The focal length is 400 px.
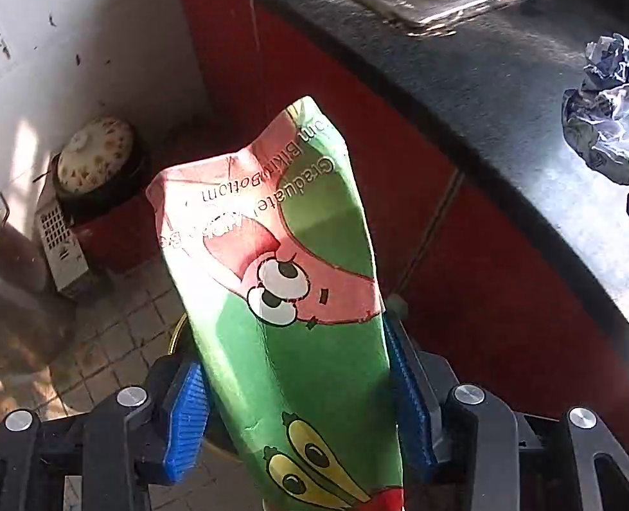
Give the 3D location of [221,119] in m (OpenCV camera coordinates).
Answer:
(-0.267, -0.387, 1.066)

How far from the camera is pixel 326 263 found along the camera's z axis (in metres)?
0.100

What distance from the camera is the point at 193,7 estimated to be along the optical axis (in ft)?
2.365

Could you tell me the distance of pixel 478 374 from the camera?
0.554 meters

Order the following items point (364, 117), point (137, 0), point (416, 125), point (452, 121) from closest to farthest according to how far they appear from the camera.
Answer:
point (452, 121), point (416, 125), point (364, 117), point (137, 0)

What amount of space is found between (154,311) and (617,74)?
3.576 ft

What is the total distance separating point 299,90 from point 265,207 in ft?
1.642

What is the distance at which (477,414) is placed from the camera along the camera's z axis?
0.072 metres

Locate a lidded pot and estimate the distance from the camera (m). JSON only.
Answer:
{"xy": [95, 152], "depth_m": 0.795}

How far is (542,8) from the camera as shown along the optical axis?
1.154ft

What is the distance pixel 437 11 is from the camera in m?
0.321

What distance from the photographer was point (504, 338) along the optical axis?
1.414 feet

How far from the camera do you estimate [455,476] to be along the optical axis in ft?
0.222

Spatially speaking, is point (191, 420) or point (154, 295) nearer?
point (191, 420)

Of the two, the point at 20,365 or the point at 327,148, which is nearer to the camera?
the point at 327,148

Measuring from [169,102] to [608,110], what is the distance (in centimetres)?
110.4

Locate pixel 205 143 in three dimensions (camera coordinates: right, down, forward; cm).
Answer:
(-30.0, -30.7, 103.2)

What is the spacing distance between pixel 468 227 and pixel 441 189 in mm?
48
